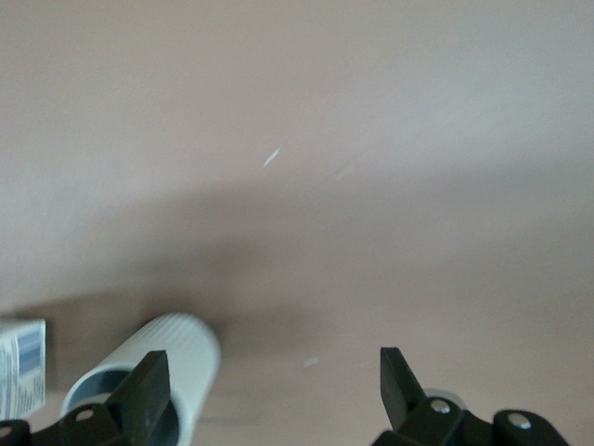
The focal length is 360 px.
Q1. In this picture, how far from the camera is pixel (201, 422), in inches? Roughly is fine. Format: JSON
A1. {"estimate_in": 13}

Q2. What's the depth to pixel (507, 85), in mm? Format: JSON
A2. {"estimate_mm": 292}

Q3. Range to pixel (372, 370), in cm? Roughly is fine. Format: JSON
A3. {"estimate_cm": 32}

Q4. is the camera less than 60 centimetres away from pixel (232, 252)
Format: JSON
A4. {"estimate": true}

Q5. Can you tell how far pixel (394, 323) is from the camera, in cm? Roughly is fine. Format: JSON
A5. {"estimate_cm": 32}

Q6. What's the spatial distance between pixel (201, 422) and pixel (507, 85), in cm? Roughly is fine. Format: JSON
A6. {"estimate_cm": 40}

